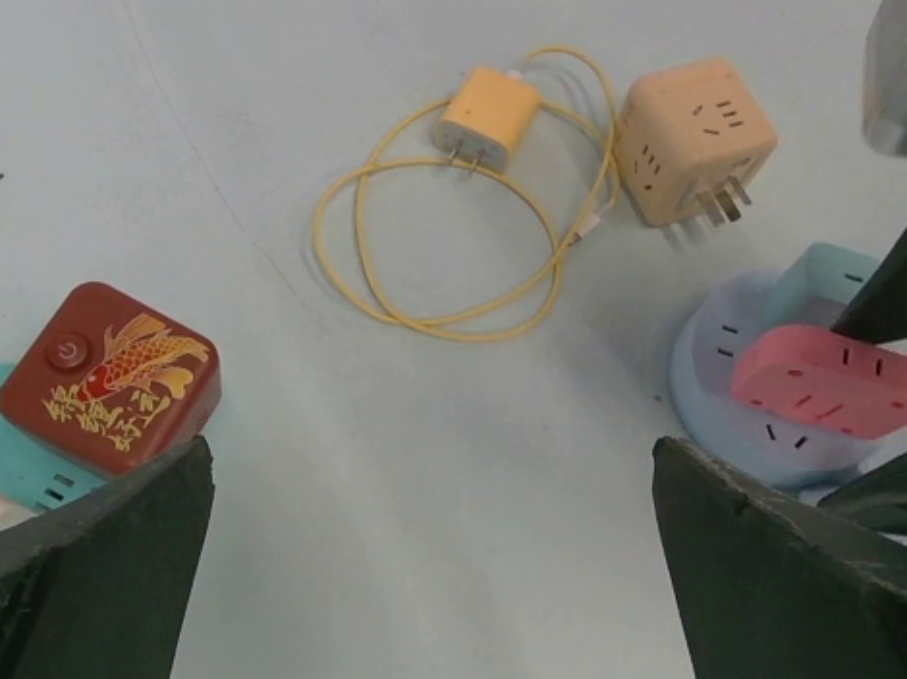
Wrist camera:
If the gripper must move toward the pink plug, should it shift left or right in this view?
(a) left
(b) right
b
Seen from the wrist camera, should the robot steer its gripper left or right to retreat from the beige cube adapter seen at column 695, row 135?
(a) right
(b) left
b
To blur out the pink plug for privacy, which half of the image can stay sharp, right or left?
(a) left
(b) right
a
